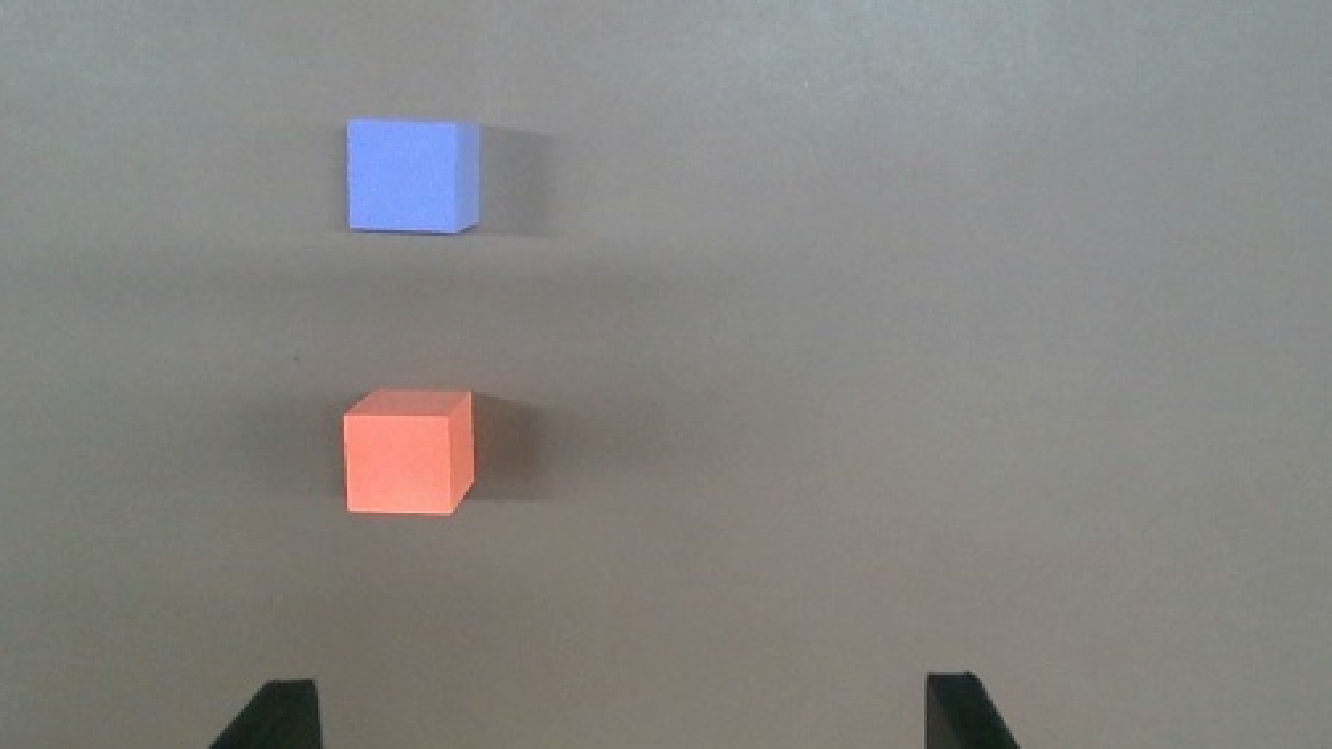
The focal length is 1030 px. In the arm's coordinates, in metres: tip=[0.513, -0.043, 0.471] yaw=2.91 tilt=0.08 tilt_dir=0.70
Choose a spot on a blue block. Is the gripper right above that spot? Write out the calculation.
Blue block: pixel (411, 170)
Spot straight below the gripper: (703, 280)
Error right in the picture ≈ -0.156 m
Error up in the picture ≈ 0.071 m
Picture right, in the arm's axes = (cos(yaw), sin(yaw)) = (cos(2.91), sin(2.91)) = (-0.973, 0.230)
Picture up, in the arm's axes = (-sin(yaw), cos(yaw)) = (-0.230, -0.973)
Move = error right × picture right + error up × picture up = -0.156 × (-0.973, 0.230) + 0.071 × (-0.230, -0.973) = (0.135, -0.105) m
Target = tip + move = (0.513, -0.043) + (0.135, -0.105) = (0.648, -0.148) m
Distance to move = √(0.135² + (-0.105)²) = 0.171 m
Lined up (within 0.02 m)? 0.171 ≥ 0.02, so no
